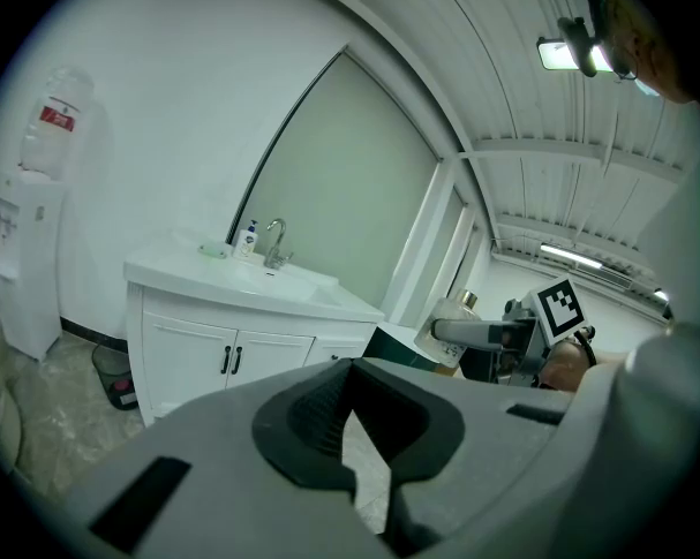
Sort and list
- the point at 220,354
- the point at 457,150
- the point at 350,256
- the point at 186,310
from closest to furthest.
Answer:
the point at 186,310
the point at 220,354
the point at 350,256
the point at 457,150

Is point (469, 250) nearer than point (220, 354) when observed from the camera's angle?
No

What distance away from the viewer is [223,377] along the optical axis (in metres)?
0.494

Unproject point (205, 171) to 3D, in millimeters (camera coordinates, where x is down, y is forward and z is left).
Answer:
(-513, 598, 684)

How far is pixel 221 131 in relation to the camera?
565 millimetres

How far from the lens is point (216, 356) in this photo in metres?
0.462

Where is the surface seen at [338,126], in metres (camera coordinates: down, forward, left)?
(-1.119, 1.015, 0.080)

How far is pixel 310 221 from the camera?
1.160m

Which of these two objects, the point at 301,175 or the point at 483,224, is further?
the point at 483,224

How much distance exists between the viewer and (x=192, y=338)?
0.401 meters

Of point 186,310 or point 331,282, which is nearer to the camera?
point 186,310

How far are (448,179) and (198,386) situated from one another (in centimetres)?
262.5

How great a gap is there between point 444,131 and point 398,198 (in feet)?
3.360

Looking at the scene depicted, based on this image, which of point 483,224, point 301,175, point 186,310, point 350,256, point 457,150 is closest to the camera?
point 186,310

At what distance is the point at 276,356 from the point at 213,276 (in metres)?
0.386

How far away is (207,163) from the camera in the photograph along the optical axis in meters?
0.586

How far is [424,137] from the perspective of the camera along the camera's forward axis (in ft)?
4.999

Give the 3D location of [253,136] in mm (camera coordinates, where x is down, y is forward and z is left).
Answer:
(-722, 655, 488)

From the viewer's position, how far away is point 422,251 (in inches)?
71.40

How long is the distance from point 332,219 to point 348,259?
1.222 feet

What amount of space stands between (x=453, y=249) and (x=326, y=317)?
8.461 feet

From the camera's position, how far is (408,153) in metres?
1.486

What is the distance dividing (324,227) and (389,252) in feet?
2.585
